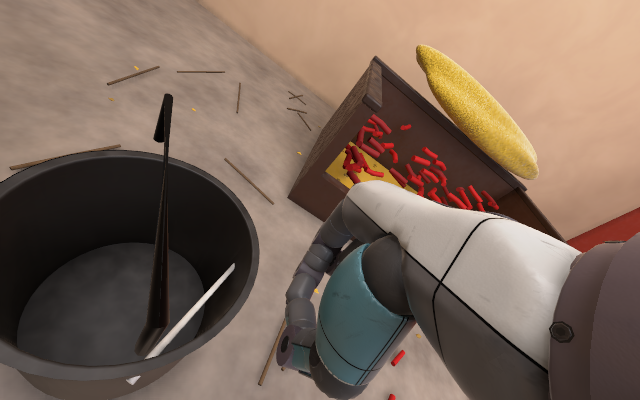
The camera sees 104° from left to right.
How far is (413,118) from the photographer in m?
1.492

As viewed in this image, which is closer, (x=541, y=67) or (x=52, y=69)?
(x=52, y=69)

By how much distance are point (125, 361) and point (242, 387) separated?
9.47 inches

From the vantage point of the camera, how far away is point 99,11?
1112mm

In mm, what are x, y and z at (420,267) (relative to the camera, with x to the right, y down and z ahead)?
(32, 21, 80)

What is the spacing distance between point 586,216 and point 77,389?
3.240 m

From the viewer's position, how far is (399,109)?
1.478 metres

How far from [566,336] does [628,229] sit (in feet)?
10.416

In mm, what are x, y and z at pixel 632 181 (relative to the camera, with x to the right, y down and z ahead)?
(2434, -144, 1976)

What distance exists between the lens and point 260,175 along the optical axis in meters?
1.045

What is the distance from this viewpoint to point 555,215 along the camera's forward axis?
225.9 cm

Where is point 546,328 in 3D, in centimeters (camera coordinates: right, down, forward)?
(4.8, 2.7, 5.4)

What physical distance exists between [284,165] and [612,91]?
2.232 m

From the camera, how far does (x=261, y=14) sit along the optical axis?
1.806 metres

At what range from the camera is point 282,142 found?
4.279 ft

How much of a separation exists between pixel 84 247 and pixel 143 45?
1051mm

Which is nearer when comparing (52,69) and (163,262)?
(163,262)

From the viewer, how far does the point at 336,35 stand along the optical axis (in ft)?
5.883

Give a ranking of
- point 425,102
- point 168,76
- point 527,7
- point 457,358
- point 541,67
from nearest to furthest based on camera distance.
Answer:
point 457,358 < point 168,76 < point 425,102 < point 527,7 < point 541,67

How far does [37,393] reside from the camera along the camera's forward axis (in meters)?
0.405

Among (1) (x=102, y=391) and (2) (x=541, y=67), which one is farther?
(2) (x=541, y=67)

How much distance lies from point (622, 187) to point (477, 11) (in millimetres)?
1835

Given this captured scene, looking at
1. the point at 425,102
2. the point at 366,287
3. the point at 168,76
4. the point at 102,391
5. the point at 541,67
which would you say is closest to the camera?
the point at 366,287
